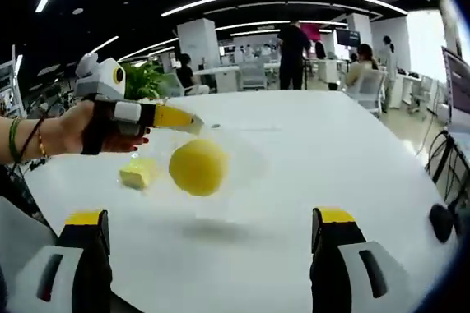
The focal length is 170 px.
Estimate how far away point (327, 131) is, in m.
0.47
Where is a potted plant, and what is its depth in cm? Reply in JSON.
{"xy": [144, 80], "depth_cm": 78.0}
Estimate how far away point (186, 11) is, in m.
4.15
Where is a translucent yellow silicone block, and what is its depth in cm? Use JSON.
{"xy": [137, 175], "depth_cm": 37.2}
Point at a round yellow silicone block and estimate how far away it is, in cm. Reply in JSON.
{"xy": [198, 163], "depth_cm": 20.6}
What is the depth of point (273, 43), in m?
5.23
